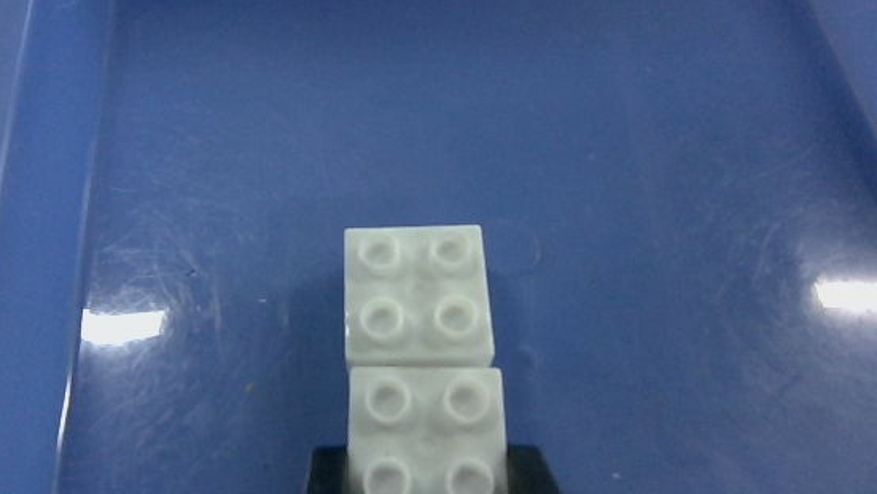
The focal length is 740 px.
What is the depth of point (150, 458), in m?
0.166
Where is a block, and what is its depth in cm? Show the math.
Pixel: (416, 282)
Edges: (346, 296), (487, 296)
Size in pixels = 487 - 346 = 141 px
Physical size ≈ 3.1 cm
Depth = focal length × physical size / size in pixels = 740 × 3.1 / 141 = 16.3 cm
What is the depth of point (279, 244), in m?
0.192
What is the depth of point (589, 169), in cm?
20.1
